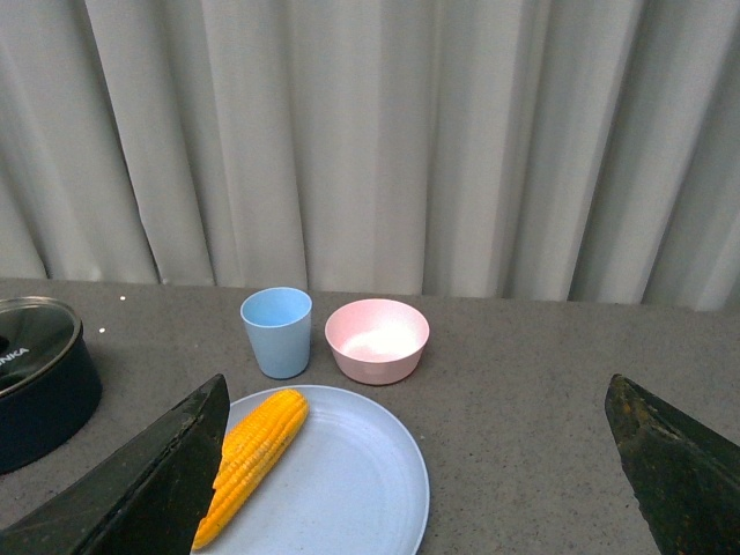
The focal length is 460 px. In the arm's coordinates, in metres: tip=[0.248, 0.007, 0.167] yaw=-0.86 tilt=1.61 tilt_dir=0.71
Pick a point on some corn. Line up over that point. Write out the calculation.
Corn: pixel (249, 461)
Where the gripper would land: below the image
Gap right in the image ~ -0.113 m
Gap up in the image ~ 0.187 m
Image right, in the arm's axes = (cos(yaw), sin(yaw)) = (cos(-0.86), sin(-0.86)) = (0.652, -0.758)
Image up, in the arm's axes = (-sin(yaw), cos(yaw)) = (0.758, 0.652)
Move = gap right * image right + gap up * image up = -0.113 * (0.652, -0.758) + 0.187 * (0.758, 0.652) = (0.068, 0.208) m
Goal = tip + move = (0.248, 0.007) + (0.068, 0.208) = (0.316, 0.215) m
Length of the move = sqrt(0.068**2 + 0.208**2) = 0.219 m
Already lined up (within 0.02 m)? 0.219 >= 0.02, so no
